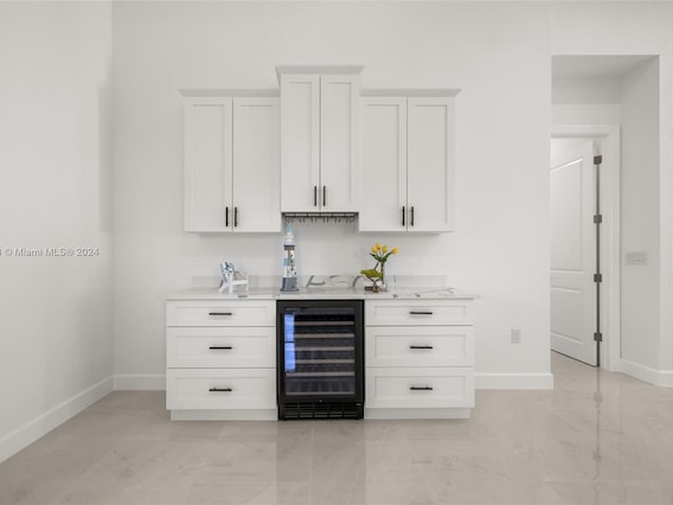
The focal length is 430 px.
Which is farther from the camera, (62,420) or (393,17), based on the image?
(393,17)

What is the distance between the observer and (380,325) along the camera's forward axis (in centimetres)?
299

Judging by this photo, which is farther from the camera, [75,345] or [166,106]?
[166,106]

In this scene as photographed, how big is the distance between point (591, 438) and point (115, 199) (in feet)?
13.0

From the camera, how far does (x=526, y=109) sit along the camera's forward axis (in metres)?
3.75

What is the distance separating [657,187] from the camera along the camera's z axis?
12.7 feet

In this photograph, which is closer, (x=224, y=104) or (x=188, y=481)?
(x=188, y=481)

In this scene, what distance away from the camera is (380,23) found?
12.2 ft

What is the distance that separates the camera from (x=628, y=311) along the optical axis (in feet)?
13.9

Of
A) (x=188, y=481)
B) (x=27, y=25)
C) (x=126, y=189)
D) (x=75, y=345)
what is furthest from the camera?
(x=126, y=189)

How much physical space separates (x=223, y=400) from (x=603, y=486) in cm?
225

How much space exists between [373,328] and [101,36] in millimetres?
3229

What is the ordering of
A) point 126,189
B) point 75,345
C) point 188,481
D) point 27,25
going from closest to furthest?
point 188,481 < point 27,25 < point 75,345 < point 126,189

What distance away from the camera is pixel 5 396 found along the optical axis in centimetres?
240

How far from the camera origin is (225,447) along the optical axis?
2.55 m

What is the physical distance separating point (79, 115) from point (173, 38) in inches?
42.6

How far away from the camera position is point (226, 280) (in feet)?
10.4

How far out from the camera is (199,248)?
12.0ft

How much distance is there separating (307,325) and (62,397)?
1.79 m

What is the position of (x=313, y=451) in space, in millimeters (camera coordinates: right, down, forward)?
(-137, 1165, 2503)

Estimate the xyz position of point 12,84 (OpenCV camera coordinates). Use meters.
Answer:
(-1.90, -0.98, 2.45)

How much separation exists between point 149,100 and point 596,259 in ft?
15.0

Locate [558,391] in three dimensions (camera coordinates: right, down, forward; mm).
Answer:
(1873, 1175, 3652)
